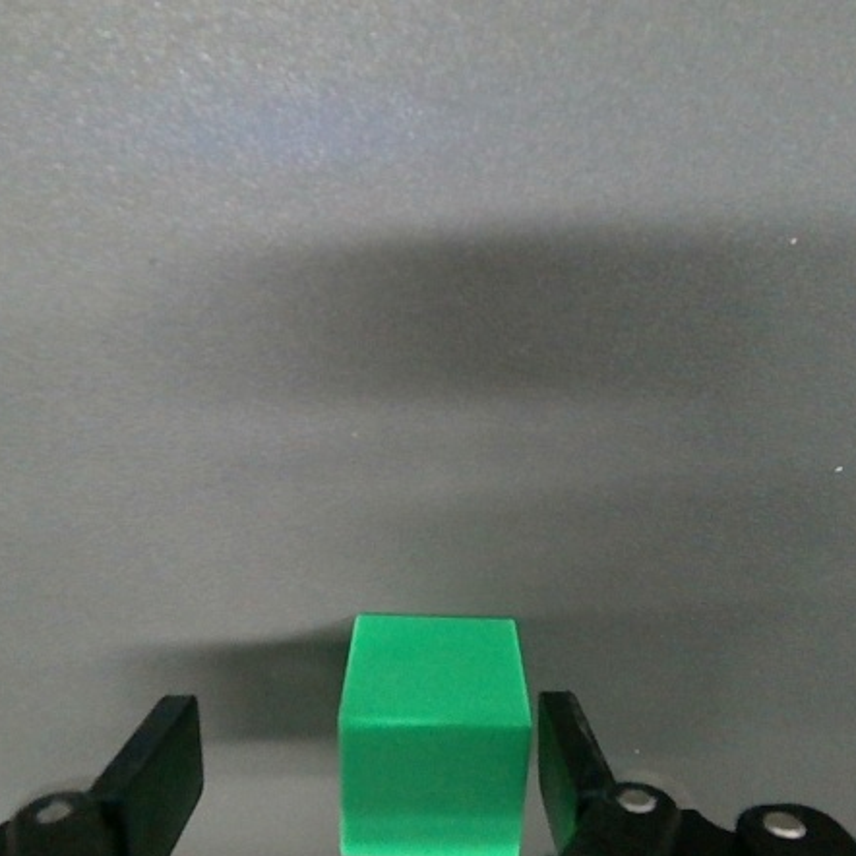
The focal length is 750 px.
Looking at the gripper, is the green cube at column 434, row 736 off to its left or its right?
Right.

